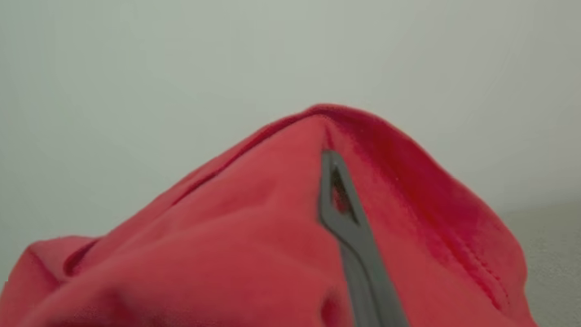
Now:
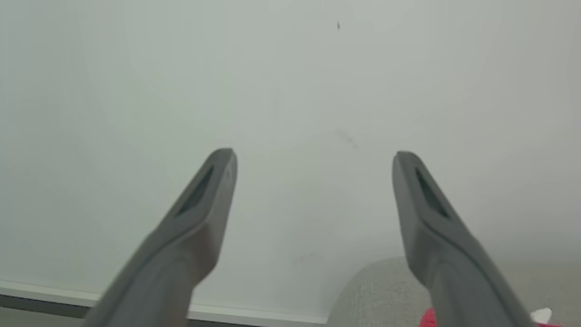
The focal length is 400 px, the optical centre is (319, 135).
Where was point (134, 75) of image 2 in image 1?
[49, 127]
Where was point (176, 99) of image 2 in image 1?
[95, 144]
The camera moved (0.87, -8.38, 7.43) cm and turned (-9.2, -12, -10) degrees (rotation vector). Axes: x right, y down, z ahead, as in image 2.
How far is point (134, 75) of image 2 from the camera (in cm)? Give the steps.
In image 1: (49, 127)
Lens distortion: small
Corrected for the turn = (49, 127) rotated by (9.2, 12, 10) degrees = (162, 30)
Parallax in y = 30 − 75 = -45 px
Pixels from centre = 30 − 135 = -105 px
Depth = (focal length × move down − pixels from centre × move ahead) ÷ parallax = (400 × (-8.38) − (-105) × 7.43) ÷ (-45) = (-3352 − (-780.15)) ÷ (-45) = -2571.85 ÷ (-45) = 57.2 cm
